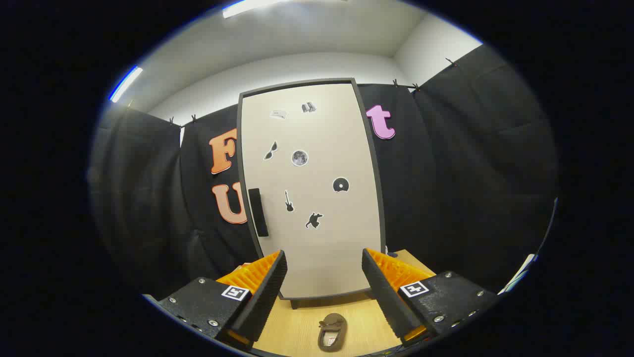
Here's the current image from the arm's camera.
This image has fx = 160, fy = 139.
### Which one's further back, the point at (380, 110) or the black handle at pixel (258, 212)?
a: the black handle at pixel (258, 212)
b: the point at (380, 110)
b

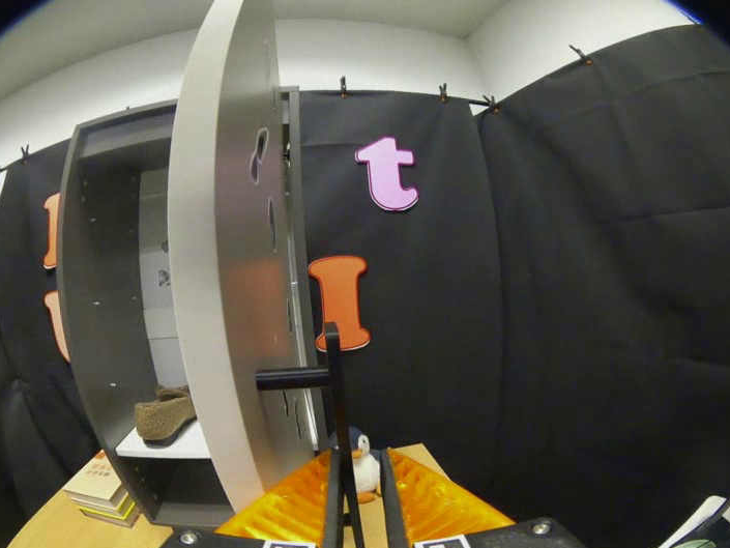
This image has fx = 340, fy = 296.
### Which one's further back, the point at (561, 213) or the shoe cabinet at pixel (95, 268)?
a: the point at (561, 213)
b: the shoe cabinet at pixel (95, 268)
a

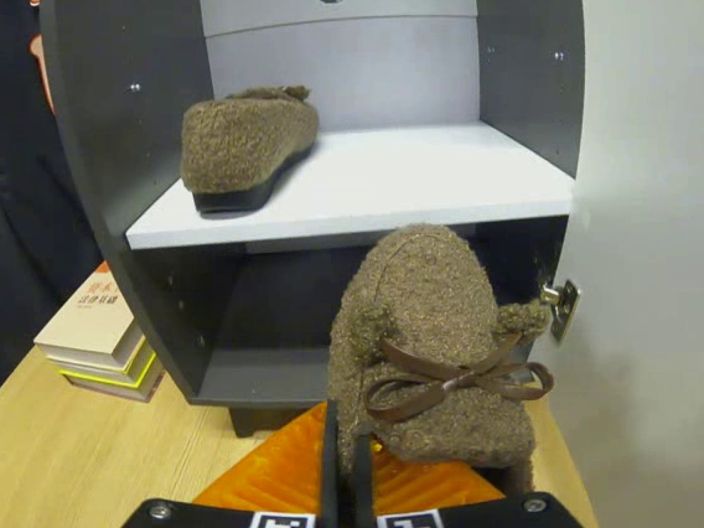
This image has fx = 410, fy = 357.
### Which one's further back, the point at (262, 215) or the point at (314, 97)?
a: the point at (262, 215)
b: the point at (314, 97)
b

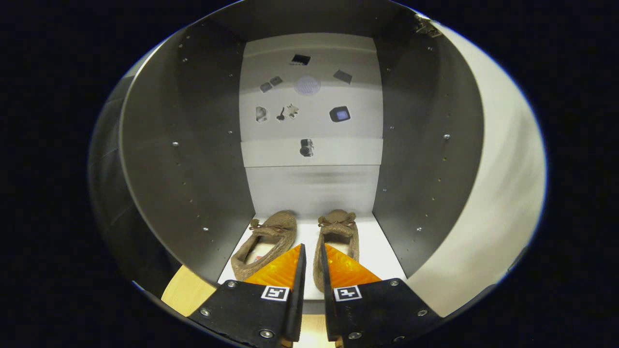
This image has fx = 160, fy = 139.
### Which one's further back, the point at (408, 136) or the shoe cabinet at pixel (309, 145)?
a: the point at (408, 136)
b: the shoe cabinet at pixel (309, 145)
b

